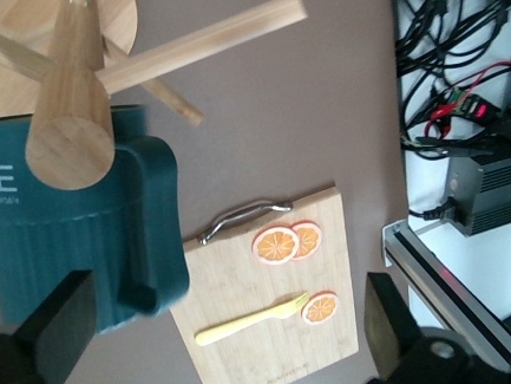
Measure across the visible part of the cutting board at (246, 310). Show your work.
Actual size ≈ 23.5 cm
Edge pixels: (182, 335), (349, 271)
Apparent size = √((349 − 182)² + (335 − 271)²) = 179 px
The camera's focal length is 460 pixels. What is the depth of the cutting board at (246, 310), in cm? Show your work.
Depth = focal length × actual size / apparent size = 460 × 23.5 / 179 = 60.4 cm
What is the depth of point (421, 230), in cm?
68.0
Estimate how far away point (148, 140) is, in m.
0.179
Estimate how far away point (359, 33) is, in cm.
48.7
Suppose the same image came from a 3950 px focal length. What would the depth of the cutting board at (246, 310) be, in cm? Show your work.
Depth = focal length × actual size / apparent size = 3950 × 23.5 / 179 = 518.6 cm
